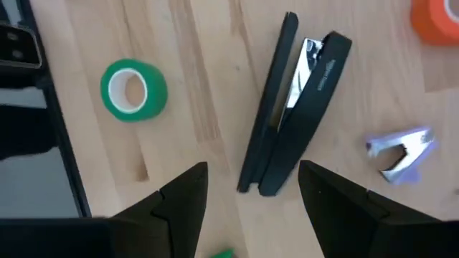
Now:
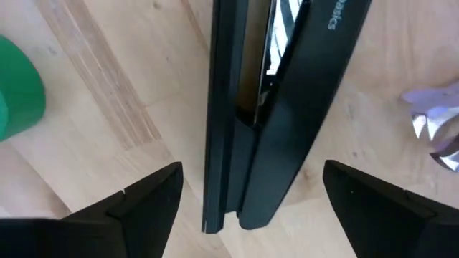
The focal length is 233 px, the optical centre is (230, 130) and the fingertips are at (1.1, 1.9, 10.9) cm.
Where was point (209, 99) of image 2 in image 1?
[255, 121]
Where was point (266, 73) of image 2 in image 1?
[286, 107]
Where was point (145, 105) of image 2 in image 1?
[217, 117]
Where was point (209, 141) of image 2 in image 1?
[250, 143]
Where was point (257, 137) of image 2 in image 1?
[274, 145]
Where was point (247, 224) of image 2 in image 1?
[263, 192]
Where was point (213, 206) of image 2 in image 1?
[246, 178]
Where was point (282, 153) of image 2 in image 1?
[287, 155]
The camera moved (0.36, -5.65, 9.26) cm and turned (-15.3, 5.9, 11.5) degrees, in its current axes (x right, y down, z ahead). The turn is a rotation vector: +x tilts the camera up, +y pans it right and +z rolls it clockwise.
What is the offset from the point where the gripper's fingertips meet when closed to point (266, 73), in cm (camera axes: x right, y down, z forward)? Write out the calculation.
In image 1: (286, 107)
Lens distortion: small
Corrected for the turn = (286, 107) rotated by (15.3, -5.9, -11.5) degrees = (252, 33)
Shift in y = 33 - 73 = -40 px
Pixels from centre = 33 - 130 = -97 px
Depth = (focal length · move down - pixels from centre · move ahead) / shift = (233 · (-5.65) - (-97) · 9.26) / (-40) = (-1316.45 - (-898.22)) / (-40) = -418.23 / (-40) = 10.5 cm
Right of the camera = (x - centre x) · depth / focal length = (266 - 230) · 10.5 / 233 = 1.6 cm
Down from the camera = (y - centre y) · depth / focal length = (73 - 130) · 10.5 / 233 = -2.6 cm
Offset = (right, down, depth) - fingertips = (1.6, -2.6, 10.5) - (1.1, 1.9, 10.9) = (0.5, -4.5, -0.4) cm
Between the fingers? no
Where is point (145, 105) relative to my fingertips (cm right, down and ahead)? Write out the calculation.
In image 1: (217, 117)
Lens distortion: small
Corrected for the turn = (217, 117) rotated by (15.3, -5.9, -11.5) degrees = (182, 58)
Shift in y = 58 - 105 = -47 px
Pixels from centre = 58 - 130 = -72 px
Depth = (focal length · move down - pixels from centre · move ahead) / shift = (233 · (-5.65) - (-72) · 9.26) / (-47) = (-1316.45 - (-666.72)) / (-47) = -649.73 / (-47) = 13.8 cm
Right of the camera = (x - centre x) · depth / focal length = (145 - 230) · 13.8 / 233 = -5.0 cm
Down from the camera = (y - centre y) · depth / focal length = (105 - 130) · 13.8 / 233 = -1.5 cm
Offset = (right, down, depth) - fingertips = (-5.0, -1.5, 13.8) - (1.1, 1.9, 10.9) = (-6.1, -3.4, 2.9) cm
Between the fingers? no
